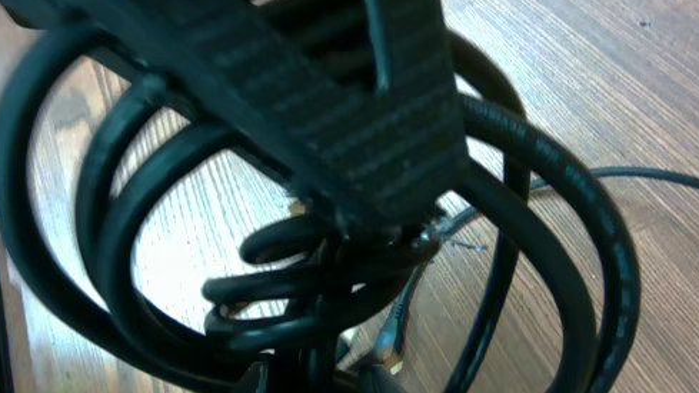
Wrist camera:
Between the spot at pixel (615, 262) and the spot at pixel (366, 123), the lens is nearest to the spot at pixel (366, 123).
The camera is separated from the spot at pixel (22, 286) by 371 mm.
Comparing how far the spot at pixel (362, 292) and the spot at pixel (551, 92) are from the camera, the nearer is the spot at pixel (362, 292).
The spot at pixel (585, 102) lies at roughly 309 mm from the camera.
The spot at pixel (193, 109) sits 62 mm from the camera.
